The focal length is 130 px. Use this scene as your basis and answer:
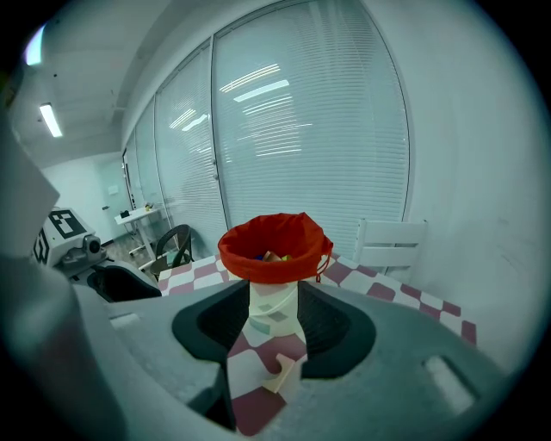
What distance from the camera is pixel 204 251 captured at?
4.194ft

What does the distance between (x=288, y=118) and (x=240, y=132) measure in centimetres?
30.4

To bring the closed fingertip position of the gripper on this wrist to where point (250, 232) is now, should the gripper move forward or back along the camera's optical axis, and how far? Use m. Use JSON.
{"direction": "forward", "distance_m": 0.177}

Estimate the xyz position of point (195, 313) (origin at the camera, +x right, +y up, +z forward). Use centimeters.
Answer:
(-3.6, -4.4, 4.6)

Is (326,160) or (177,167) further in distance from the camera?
(177,167)

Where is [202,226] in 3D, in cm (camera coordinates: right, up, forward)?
(-67.3, -7.8, 112.9)

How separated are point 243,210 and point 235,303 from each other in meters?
0.818

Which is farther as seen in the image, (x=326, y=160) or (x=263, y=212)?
(x=263, y=212)

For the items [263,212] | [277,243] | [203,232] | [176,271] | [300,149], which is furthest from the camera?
[203,232]

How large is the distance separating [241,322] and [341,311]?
71 mm

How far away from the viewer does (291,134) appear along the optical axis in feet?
1.909

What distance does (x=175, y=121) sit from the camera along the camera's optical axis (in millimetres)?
888

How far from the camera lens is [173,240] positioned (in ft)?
5.282

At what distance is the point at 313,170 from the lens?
0.598 metres

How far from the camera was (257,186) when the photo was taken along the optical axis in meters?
0.757

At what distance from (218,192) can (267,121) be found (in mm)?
578

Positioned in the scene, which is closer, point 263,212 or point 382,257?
point 382,257

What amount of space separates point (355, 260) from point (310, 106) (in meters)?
0.769

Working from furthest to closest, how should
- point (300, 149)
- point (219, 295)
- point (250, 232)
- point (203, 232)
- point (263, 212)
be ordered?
point (203, 232) > point (263, 212) > point (300, 149) > point (250, 232) > point (219, 295)

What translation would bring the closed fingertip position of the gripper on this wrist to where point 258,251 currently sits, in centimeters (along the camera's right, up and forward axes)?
(-3.1, -2.5, 19.9)

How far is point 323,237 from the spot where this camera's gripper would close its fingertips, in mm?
128

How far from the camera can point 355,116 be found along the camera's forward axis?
1.413 ft

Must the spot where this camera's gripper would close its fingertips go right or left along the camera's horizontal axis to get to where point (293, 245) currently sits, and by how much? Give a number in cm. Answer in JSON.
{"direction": "right", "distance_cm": 5.1}

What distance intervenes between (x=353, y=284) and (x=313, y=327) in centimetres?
32.2

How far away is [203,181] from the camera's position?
929mm

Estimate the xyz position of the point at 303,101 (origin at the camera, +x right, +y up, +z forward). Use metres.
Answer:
(0.140, 0.570, 0.497)

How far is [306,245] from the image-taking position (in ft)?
0.804
